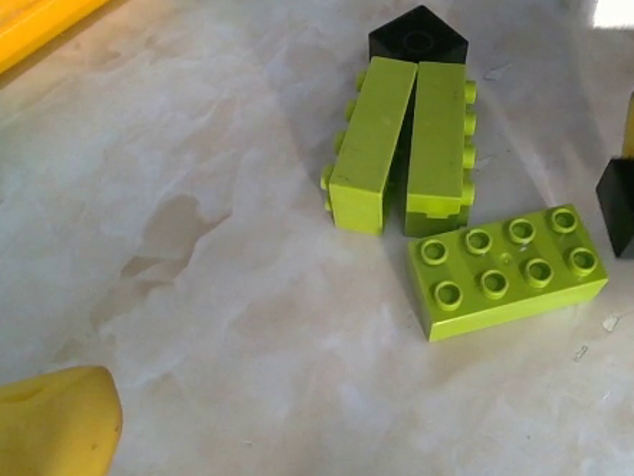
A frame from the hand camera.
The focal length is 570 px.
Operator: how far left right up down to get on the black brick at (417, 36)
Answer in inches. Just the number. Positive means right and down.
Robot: (0.3, -1.0)
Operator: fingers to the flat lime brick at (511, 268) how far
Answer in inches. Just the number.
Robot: 4.2
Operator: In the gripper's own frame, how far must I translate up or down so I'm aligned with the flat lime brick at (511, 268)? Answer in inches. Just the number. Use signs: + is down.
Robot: 1.4
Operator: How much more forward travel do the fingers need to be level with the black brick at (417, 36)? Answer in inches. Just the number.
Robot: 7.2
